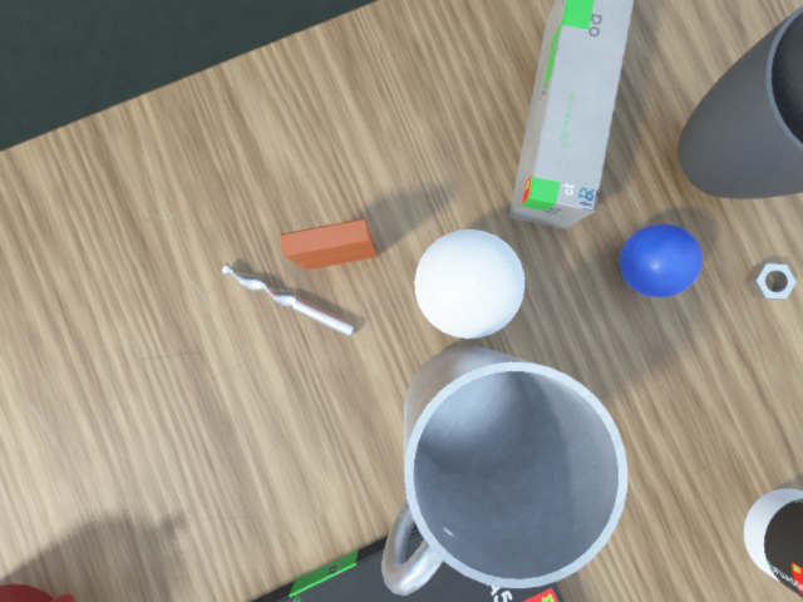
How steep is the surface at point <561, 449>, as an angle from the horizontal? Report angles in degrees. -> 90
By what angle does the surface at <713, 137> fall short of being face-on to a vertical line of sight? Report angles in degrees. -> 84
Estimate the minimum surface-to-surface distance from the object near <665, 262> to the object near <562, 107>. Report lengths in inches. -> 1
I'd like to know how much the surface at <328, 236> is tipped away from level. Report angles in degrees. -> 0
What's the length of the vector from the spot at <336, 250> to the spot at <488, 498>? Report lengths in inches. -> 6
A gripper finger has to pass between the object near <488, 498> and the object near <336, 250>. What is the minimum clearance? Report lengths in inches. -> 3
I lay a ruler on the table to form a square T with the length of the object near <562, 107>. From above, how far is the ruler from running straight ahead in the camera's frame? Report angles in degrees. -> 79
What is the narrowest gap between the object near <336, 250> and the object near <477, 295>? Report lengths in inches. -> 1
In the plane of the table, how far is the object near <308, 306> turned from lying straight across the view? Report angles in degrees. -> 26
